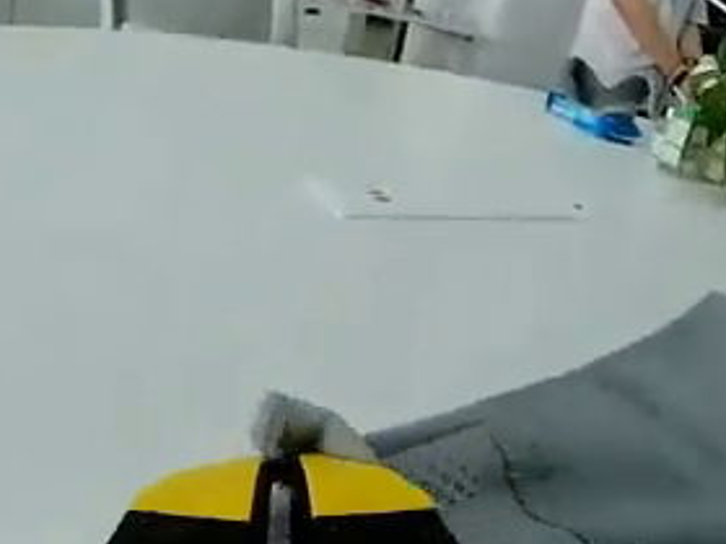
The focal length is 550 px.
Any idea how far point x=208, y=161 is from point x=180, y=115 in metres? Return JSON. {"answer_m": 0.107}
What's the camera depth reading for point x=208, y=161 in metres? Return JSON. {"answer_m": 0.357}
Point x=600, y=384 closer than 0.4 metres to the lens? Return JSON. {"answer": true}
